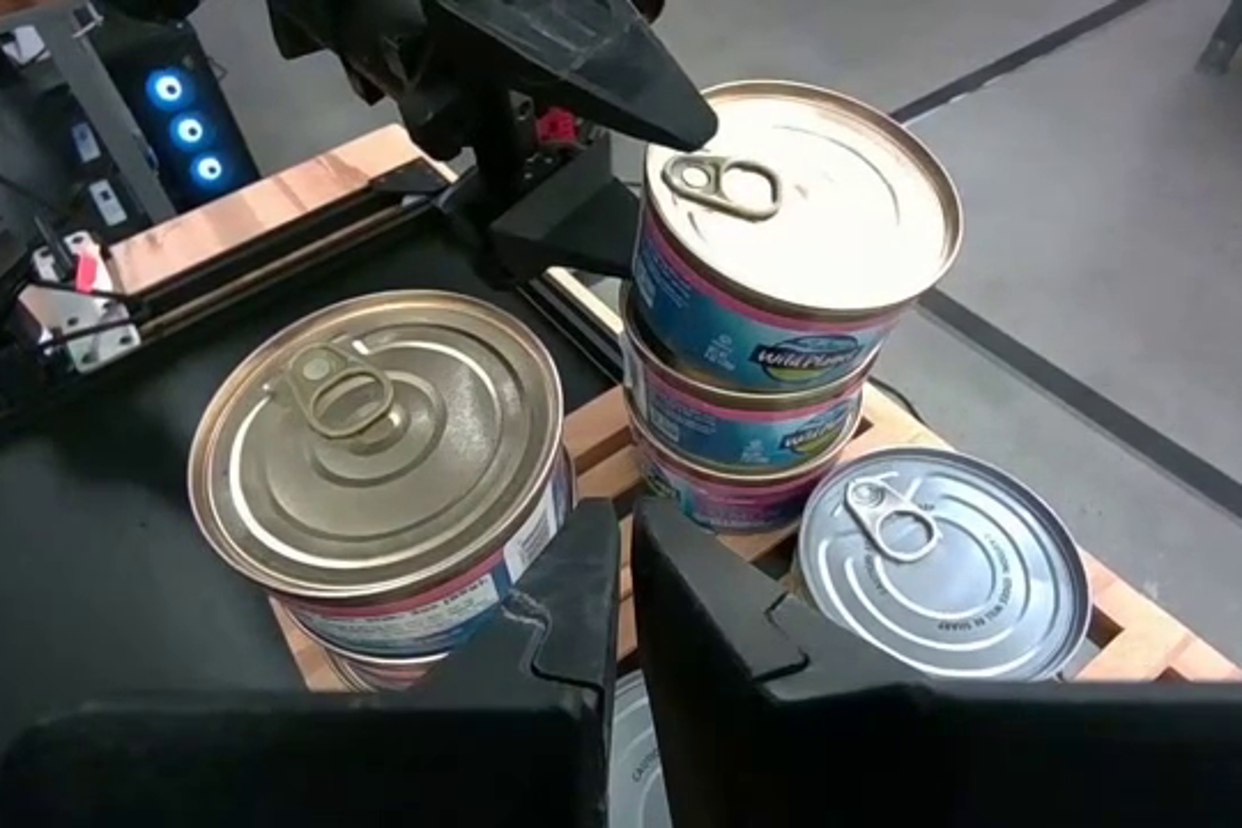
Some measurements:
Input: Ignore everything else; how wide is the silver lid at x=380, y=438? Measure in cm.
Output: 8.3 centimetres
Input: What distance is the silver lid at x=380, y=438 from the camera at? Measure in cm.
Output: 17.0 centimetres
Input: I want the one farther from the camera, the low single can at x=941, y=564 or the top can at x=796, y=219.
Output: The low single can
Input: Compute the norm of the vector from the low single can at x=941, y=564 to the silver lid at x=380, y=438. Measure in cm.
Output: 17.8 centimetres
